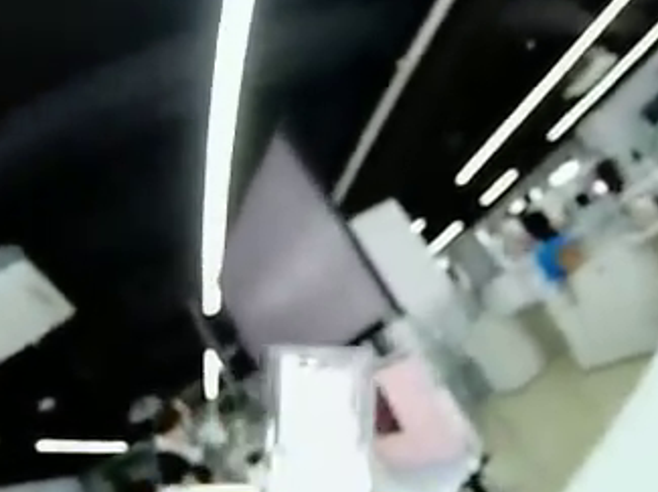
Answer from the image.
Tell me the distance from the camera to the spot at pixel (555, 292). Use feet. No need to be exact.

9

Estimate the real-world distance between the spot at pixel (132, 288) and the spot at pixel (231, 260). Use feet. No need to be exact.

9

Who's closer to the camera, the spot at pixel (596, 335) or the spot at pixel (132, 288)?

spot at pixel (596, 335)

